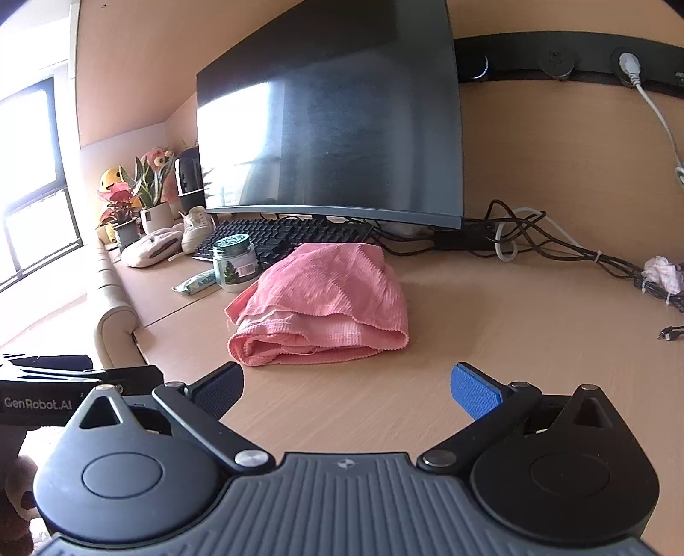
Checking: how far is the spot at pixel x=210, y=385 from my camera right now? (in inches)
3.9 in

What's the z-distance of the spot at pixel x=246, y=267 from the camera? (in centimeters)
50.0 cm

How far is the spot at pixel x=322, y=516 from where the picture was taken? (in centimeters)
4.1 cm

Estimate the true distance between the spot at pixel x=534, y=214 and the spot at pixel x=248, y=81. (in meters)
0.592 m

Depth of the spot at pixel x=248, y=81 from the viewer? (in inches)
21.1 in

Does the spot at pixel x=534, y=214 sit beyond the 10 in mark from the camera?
yes

